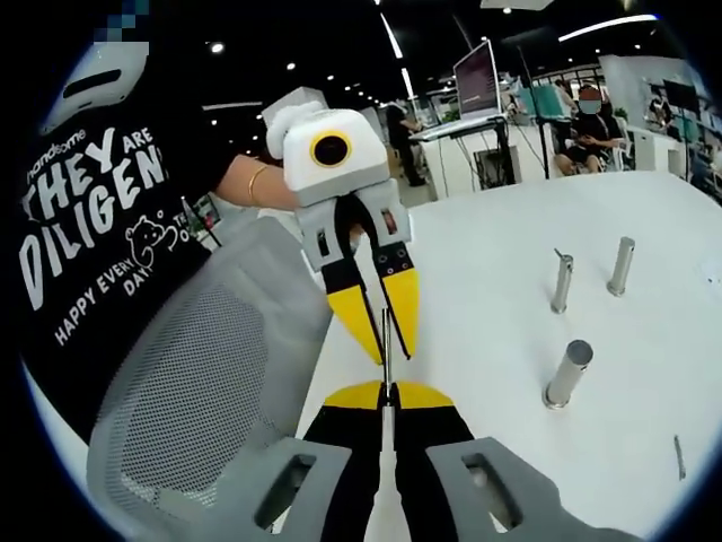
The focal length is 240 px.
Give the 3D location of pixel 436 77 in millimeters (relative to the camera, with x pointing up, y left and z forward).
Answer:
(4243, -1287, 3696)

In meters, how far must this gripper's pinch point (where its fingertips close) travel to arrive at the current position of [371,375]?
0.104

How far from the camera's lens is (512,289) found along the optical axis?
0.247 meters

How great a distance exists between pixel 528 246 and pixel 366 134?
28.3 centimetres

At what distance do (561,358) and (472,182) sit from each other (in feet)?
6.490

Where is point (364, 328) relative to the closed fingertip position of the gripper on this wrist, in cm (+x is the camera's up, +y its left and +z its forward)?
(3.4, 1.0, 0.1)

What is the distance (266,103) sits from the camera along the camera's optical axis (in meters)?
3.549

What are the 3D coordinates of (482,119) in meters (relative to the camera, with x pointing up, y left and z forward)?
(0.420, -0.286, 0.496)

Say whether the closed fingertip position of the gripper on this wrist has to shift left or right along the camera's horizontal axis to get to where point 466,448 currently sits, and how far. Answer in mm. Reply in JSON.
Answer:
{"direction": "right", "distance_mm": 21}

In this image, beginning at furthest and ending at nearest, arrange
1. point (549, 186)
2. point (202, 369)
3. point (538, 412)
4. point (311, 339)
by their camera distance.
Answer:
point (549, 186) > point (311, 339) > point (202, 369) > point (538, 412)

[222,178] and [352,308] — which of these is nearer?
[352,308]

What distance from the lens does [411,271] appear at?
0.137 meters

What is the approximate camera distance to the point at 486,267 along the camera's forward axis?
29.5cm

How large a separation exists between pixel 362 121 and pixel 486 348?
214mm

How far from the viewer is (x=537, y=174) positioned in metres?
1.602

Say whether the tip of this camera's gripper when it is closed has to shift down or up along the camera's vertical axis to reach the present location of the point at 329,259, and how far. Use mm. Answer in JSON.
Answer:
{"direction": "up", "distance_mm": 72}

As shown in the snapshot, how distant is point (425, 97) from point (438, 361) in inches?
215.37

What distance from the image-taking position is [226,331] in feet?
0.781

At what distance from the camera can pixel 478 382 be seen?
0.177 m

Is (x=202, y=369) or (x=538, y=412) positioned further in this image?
(x=202, y=369)

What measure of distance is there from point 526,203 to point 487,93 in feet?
1.302

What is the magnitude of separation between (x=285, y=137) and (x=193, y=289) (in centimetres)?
22.0

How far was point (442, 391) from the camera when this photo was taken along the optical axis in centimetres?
18.4

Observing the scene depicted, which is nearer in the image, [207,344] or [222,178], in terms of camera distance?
[207,344]

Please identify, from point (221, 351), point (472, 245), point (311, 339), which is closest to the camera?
point (221, 351)

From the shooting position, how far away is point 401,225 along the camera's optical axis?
15.6 centimetres

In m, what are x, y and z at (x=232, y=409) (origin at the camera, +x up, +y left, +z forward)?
(-0.151, 0.161, 0.203)
